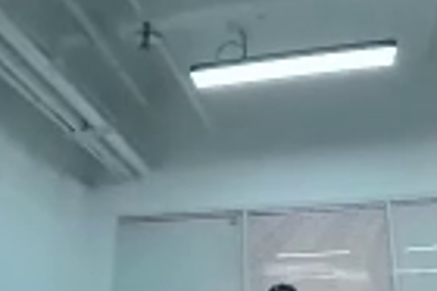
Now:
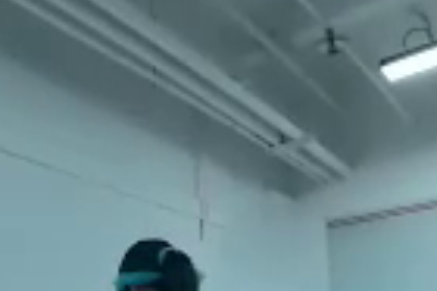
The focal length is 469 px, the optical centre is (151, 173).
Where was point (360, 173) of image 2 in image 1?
[157, 174]
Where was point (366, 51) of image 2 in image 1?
[180, 54]
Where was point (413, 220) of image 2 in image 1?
[200, 226]
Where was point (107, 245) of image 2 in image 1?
out of view
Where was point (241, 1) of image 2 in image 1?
out of view
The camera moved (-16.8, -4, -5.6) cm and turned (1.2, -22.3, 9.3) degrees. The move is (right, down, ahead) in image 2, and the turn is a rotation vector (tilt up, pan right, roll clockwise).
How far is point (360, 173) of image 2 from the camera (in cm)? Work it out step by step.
In image 1: (157, 174)
Lens distortion: too large to triangulate
Depth by eye ≈ 354.0 cm
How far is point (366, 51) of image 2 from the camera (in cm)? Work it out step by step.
In image 1: (180, 54)
Lens distortion: too large to triangulate
Depth by eye ≈ 339.0 cm
